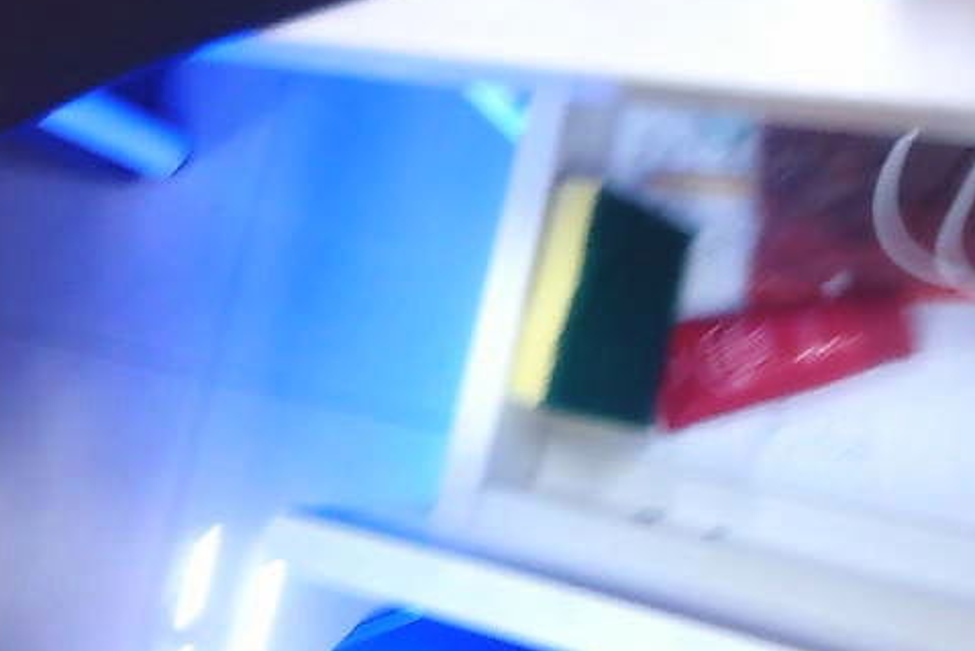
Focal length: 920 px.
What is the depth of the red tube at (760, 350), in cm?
41.2
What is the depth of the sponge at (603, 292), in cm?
40.6
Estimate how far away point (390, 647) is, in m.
0.95
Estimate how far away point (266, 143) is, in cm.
125.7
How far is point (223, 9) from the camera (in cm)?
34.7
